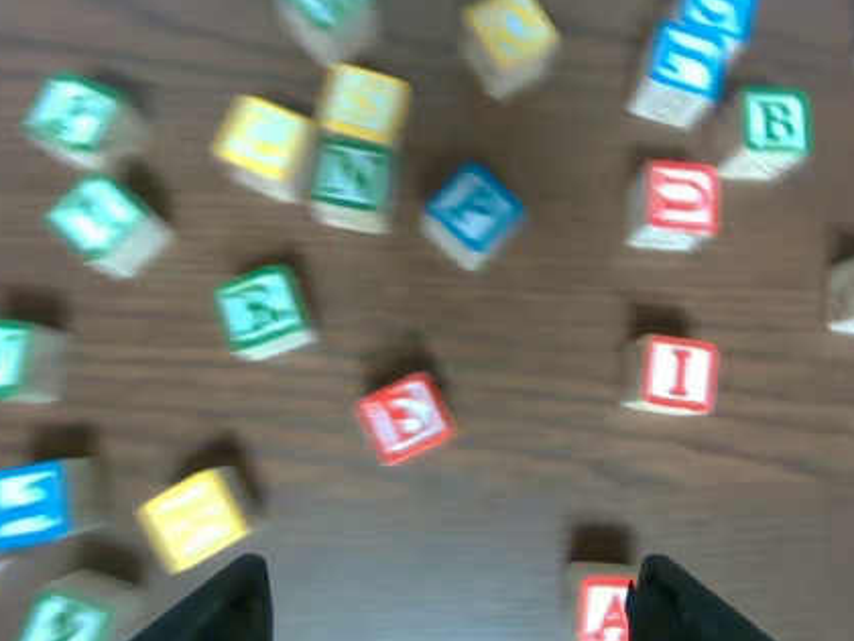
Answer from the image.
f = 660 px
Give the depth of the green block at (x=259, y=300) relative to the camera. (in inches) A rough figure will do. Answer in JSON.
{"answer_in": 11}
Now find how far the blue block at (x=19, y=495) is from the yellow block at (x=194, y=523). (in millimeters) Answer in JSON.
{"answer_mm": 69}
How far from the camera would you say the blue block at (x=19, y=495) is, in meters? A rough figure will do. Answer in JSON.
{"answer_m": 0.25}
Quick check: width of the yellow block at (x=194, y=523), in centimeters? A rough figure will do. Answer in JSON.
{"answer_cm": 4}
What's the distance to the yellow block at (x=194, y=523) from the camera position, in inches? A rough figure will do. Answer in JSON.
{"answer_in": 10}
